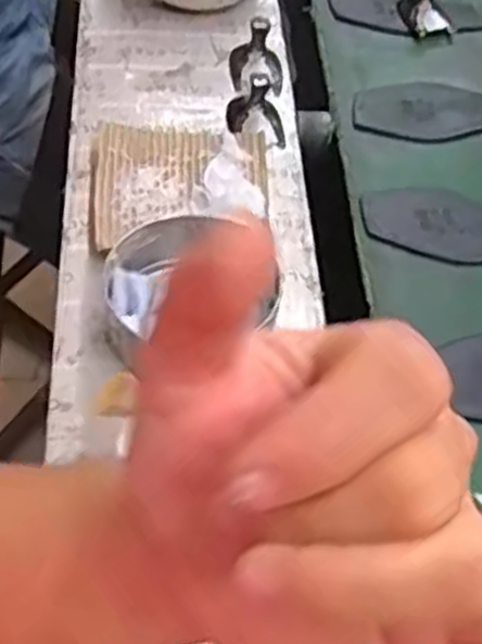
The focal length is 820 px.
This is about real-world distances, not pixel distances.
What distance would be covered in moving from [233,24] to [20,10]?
24.7 cm

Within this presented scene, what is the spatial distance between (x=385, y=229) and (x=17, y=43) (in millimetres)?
466

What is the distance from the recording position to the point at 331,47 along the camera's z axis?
2.779 feet

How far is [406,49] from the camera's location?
0.850 metres

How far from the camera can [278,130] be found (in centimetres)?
73.0

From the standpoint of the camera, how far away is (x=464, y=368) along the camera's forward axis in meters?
0.608

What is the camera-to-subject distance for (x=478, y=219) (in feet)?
2.318

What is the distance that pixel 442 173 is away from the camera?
733 mm

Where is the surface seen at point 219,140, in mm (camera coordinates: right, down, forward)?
(-17, -148, 690)

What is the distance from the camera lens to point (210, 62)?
78.7cm

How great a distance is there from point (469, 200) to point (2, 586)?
577 mm

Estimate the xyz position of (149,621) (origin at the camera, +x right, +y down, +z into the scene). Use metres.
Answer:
(-0.026, 0.084, 0.223)

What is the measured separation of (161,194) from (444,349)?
0.255 m

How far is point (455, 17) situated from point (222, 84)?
285mm

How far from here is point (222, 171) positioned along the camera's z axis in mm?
662

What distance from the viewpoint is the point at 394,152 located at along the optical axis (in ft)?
2.471

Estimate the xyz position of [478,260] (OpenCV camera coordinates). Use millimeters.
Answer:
(196, -50, 681)
